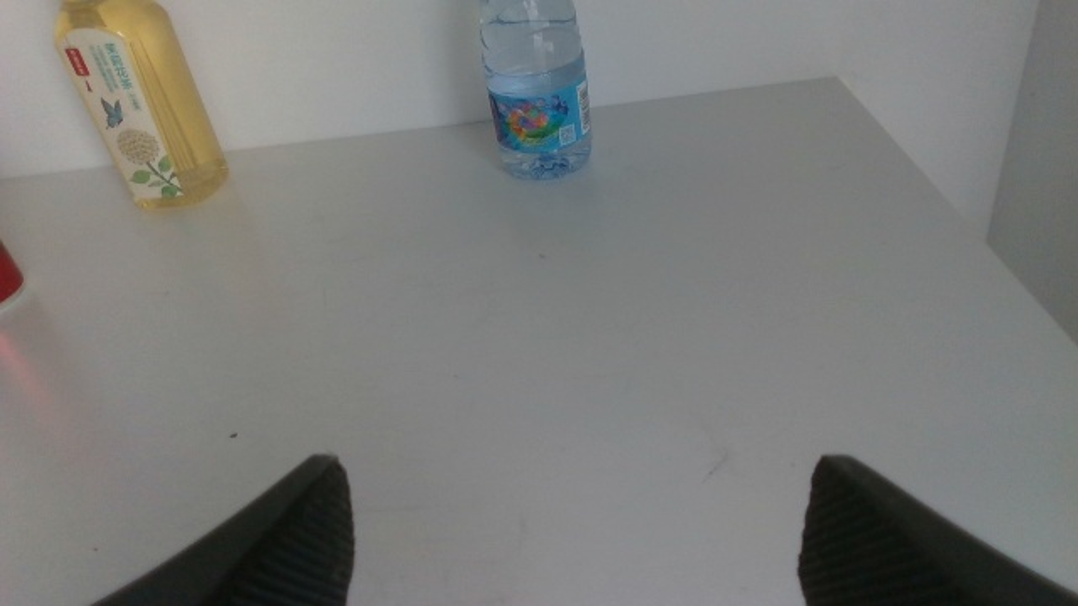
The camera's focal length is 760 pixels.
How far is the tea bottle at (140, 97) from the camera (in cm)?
50.4
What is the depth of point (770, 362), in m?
0.344
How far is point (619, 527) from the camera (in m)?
0.282
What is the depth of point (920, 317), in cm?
35.6
